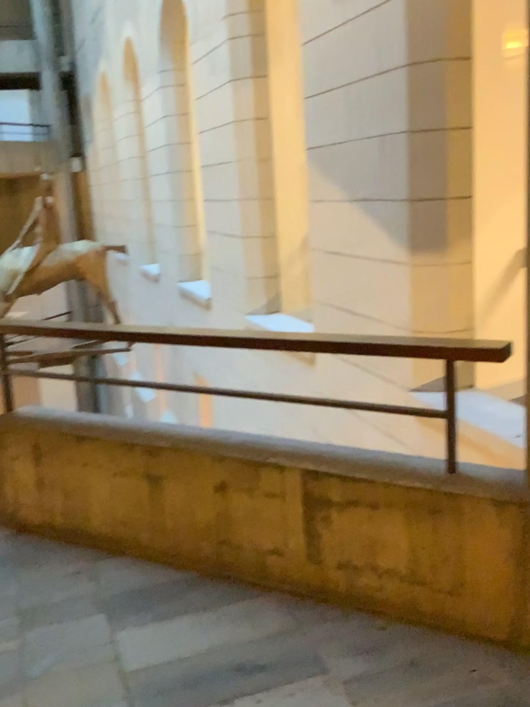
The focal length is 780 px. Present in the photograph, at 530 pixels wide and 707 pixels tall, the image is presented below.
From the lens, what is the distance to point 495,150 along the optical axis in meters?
4.78

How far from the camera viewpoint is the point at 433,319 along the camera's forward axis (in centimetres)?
479

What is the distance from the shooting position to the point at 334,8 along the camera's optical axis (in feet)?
16.2

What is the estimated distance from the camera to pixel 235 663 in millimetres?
2467

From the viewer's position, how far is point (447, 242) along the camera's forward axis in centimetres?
468

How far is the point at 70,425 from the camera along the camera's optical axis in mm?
3370

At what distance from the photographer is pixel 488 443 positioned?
3.88 metres

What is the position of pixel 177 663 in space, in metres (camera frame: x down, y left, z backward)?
(0.99, 0.28, -2.49)

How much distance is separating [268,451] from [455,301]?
7.59 feet

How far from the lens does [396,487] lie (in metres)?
2.63

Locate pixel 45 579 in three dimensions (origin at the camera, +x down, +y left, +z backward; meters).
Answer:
(0.90, 0.88, -3.09)

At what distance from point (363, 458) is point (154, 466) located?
90 cm

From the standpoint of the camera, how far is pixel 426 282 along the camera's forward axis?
15.5ft

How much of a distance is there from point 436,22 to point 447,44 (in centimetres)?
14

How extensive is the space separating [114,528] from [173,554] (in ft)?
1.06

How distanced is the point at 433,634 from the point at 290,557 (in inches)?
22.3

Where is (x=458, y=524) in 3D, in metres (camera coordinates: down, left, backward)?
(0.55, -0.62, -2.53)
